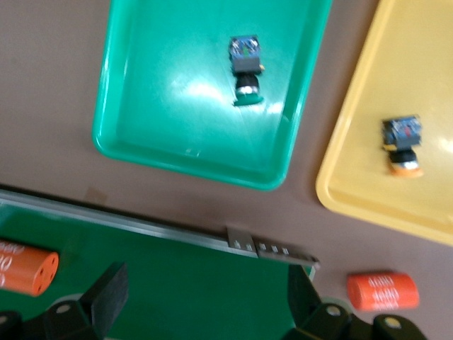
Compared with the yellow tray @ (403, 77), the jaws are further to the left in the image.
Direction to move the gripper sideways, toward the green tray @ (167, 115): left.
